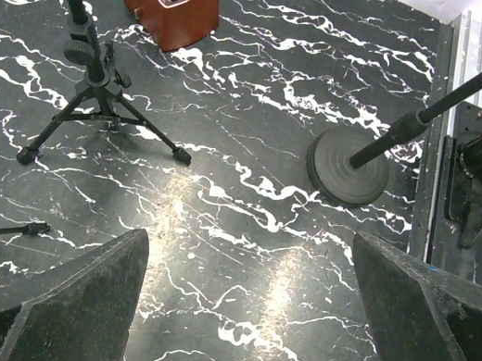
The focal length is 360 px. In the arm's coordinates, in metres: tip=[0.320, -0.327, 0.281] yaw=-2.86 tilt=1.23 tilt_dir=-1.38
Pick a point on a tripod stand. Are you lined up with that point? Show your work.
Tripod stand: pixel (82, 49)
Where the gripper would land if it went straight down: (196, 291)
Gap right in the image ≈ -0.108 m
Gap up in the image ≈ 0.161 m
Image right, in the arm's axes = (cos(yaw), sin(yaw)) = (cos(-2.86), sin(-2.86)) = (-0.961, -0.278)
Image up, in the arm's axes = (-sin(yaw), cos(yaw)) = (0.278, -0.961)
Move = gap right × image right + gap up × image up = -0.108 × (-0.961, -0.278) + 0.161 × (0.278, -0.961) = (0.149, -0.125) m
New position = tip + move = (0.320, -0.327) + (0.149, -0.125) = (0.469, -0.452) m
Length of the move = √(0.149² + (-0.125)²) = 0.194 m
Lined up (within 0.02 m)? 0.194 ≥ 0.02, so no
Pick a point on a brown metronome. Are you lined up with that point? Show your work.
Brown metronome: pixel (173, 3)
Where the gripper would land if it went straight down: (196, 291)
Gap right in the image ≈ -0.051 m
Gap up in the image ≈ 0.317 m
Image right, in the arm's axes = (cos(yaw), sin(yaw)) = (cos(-2.86), sin(-2.86)) = (-0.961, -0.278)
Image up, in the arm's axes = (-sin(yaw), cos(yaw)) = (0.278, -0.961)
Move = gap right × image right + gap up × image up = -0.051 × (-0.961, -0.278) + 0.317 × (0.278, -0.961) = (0.137, -0.290) m
New position = tip + move = (0.320, -0.327) + (0.137, -0.290) = (0.457, -0.617) m
Length of the move = √(0.137² + (-0.290)²) = 0.321 m
Lined up (within 0.02 m)? 0.321 ≥ 0.02, so no
